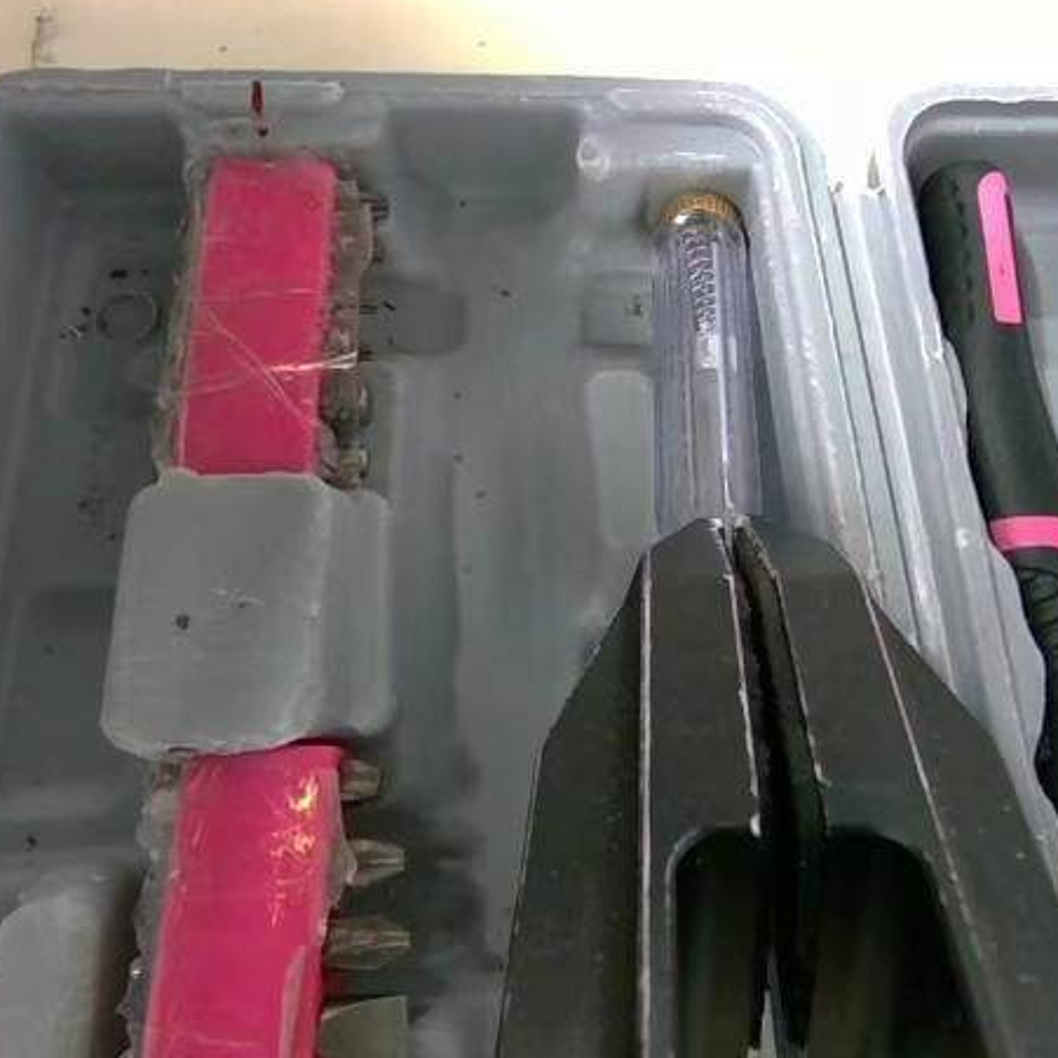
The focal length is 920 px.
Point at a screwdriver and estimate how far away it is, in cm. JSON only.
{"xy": [700, 378], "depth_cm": 12.3}
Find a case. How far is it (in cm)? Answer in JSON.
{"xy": [31, 109], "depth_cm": 12.0}
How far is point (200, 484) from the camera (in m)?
0.107
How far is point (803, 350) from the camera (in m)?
0.122
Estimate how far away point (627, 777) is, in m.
0.061
